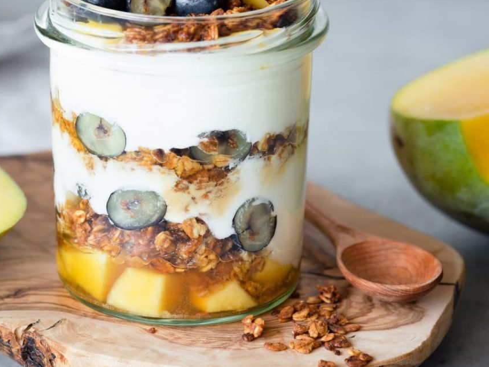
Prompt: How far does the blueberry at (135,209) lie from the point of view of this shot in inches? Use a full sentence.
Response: Looking through the camera, the blueberry at (135,209) is about 15.0 inches away.

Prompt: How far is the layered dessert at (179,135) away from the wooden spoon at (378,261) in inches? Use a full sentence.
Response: A string stretched from the layered dessert at (179,135) to the wooden spoon at (378,261) would measure 3.6 inches.

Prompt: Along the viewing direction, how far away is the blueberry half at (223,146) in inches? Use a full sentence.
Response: The distance between the lens and the blueberry half at (223,146) is 14.8 inches.

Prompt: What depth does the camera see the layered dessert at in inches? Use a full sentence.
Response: The depth of the layered dessert is 14.6 inches.

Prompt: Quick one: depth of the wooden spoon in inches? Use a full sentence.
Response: The camera is separated from the wooden spoon by 16.8 inches.

